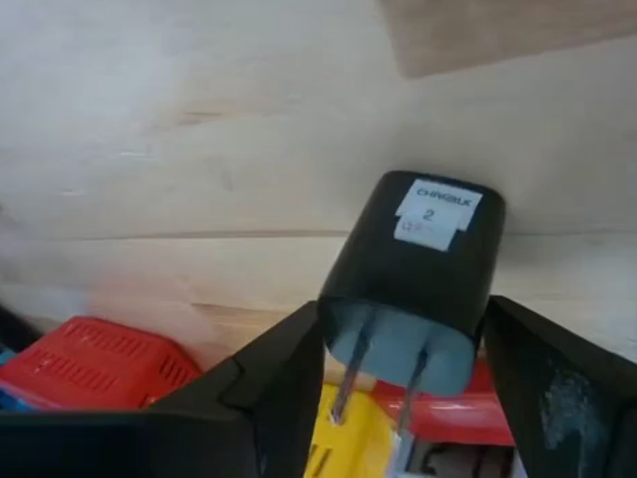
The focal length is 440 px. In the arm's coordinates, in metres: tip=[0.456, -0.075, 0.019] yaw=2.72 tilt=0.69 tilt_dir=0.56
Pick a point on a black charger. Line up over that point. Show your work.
Black charger: pixel (414, 279)
Spot straight below the gripper: (409, 313)
Error right in the picture ≈ 0.001 m
Error up in the picture ≈ 0.021 m
Picture right, in the arm's axes = (cos(yaw), sin(yaw)) = (cos(2.72), sin(2.72)) = (-0.912, 0.409)
Picture up, in the arm's axes = (-sin(yaw), cos(yaw)) = (-0.409, -0.912)
Move = error right × picture right + error up × picture up = 0.001 × (-0.912, 0.409) + 0.021 × (-0.409, -0.912) = (-0.010, -0.019) m
Target = tip + move = (0.456, -0.075) + (-0.010, -0.019) = (0.446, -0.094) m
Distance to move = √((-0.010)² + (-0.019)²) = 0.021 m
Lined up to begin with (within 0.02 m)? 0.021 ≥ 0.02, so no
